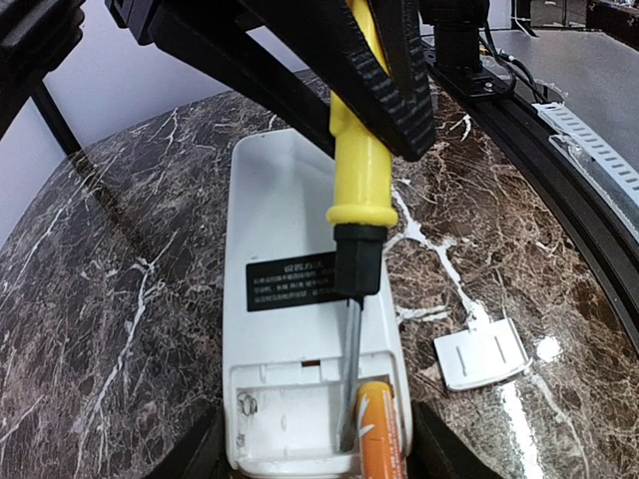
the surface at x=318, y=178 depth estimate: 0.124 metres.
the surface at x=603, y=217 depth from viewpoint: 0.197 metres.
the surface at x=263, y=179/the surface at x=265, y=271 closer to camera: The surface at x=265, y=271.
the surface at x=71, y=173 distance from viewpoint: 0.502 metres.
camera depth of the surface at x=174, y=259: 0.275 metres.
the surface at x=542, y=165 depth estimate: 0.249 metres.
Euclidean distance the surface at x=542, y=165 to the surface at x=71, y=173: 0.684 metres.
